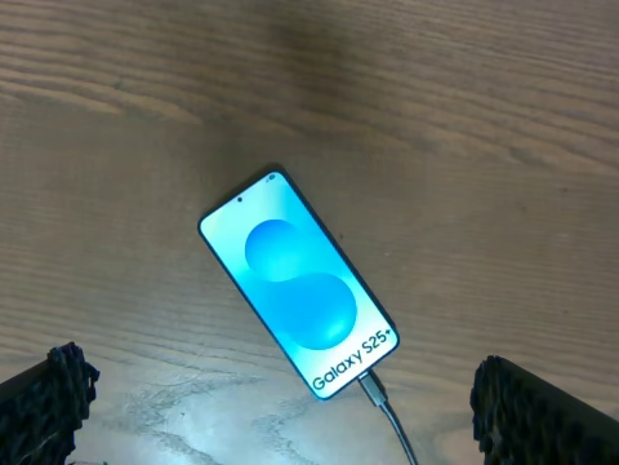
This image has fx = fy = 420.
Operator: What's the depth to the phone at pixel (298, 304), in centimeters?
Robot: Around 29.8 cm
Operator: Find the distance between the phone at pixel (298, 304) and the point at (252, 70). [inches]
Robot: Around 7.1 in
